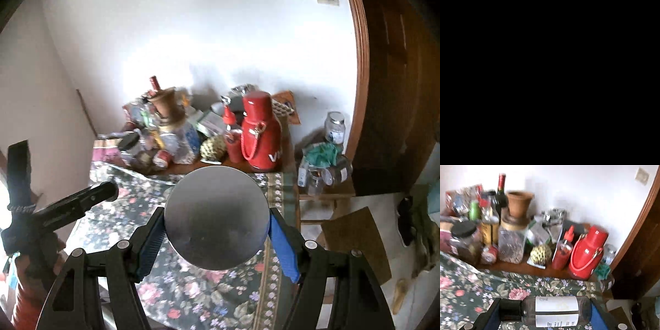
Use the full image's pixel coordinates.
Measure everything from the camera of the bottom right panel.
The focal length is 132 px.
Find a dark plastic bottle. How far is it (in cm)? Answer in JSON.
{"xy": [556, 313], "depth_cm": 9.8}
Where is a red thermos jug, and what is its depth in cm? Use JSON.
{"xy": [586, 254], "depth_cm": 41.1}
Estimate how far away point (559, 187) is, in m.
0.564
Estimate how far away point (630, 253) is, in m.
1.531
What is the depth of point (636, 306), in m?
1.262
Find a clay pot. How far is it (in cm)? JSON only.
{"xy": [519, 202], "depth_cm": 33.9}
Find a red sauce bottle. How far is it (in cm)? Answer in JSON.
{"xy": [564, 250], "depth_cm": 45.0}
